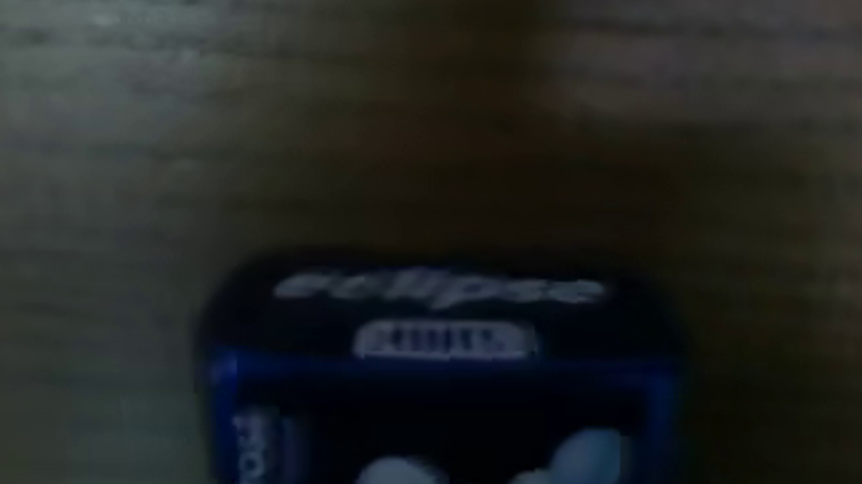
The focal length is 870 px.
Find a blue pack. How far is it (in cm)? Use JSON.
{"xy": [440, 394], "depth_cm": 6.3}
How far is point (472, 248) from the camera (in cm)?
8.5
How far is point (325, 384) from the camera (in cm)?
6.2
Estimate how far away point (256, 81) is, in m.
0.081
